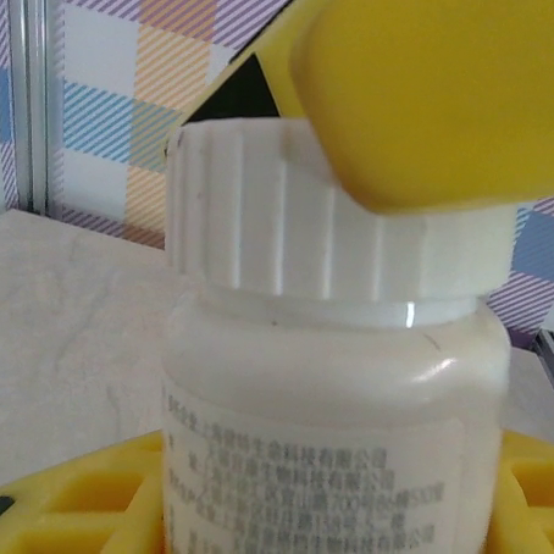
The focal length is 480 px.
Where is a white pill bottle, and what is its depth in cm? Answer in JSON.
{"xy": [334, 432], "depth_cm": 4.9}
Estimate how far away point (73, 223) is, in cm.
68.7
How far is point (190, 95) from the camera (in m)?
0.59
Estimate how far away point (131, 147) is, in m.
0.63
